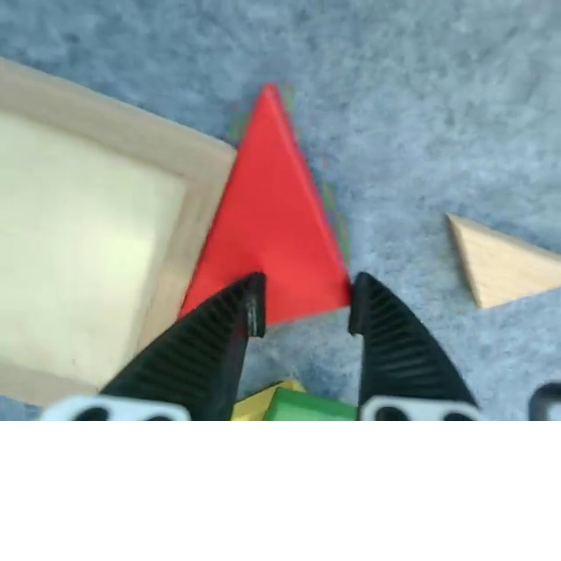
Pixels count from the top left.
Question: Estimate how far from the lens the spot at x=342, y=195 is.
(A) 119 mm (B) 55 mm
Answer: A

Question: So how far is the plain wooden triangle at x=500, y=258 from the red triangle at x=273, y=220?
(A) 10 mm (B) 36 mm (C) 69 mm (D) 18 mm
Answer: C

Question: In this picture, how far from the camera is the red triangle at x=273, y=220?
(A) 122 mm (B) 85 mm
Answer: A

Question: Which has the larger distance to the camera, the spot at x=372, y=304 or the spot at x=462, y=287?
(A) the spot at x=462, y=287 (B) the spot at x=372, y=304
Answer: A

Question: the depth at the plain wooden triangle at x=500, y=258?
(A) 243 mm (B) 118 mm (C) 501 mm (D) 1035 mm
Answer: B

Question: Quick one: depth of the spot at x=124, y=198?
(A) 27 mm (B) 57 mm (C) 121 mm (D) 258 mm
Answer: C

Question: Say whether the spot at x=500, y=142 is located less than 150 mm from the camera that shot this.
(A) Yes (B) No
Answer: A

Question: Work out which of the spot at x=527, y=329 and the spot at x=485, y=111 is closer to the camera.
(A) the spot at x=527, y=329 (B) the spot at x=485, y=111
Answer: B

